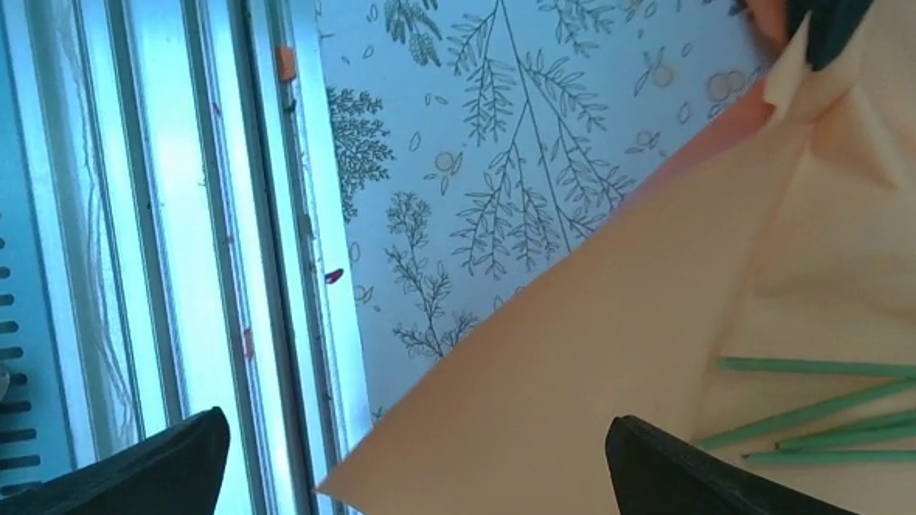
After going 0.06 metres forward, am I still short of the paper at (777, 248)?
yep

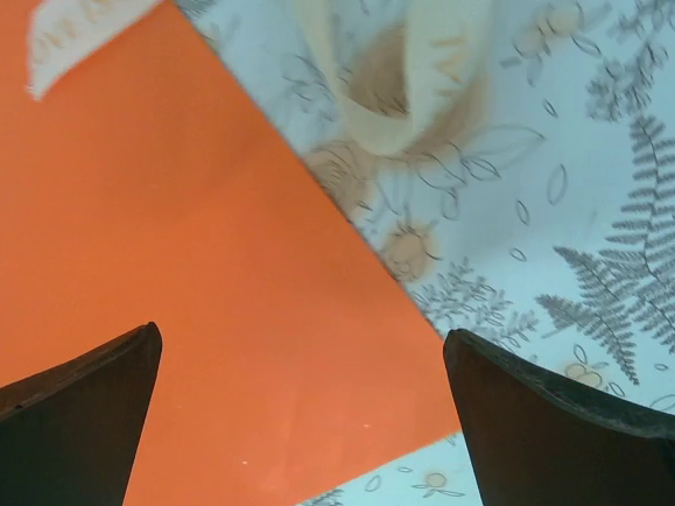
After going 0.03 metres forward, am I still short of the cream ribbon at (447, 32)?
yep

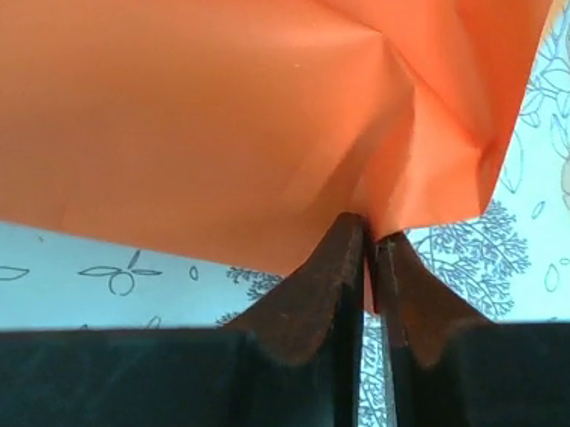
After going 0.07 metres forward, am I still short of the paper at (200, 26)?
nope

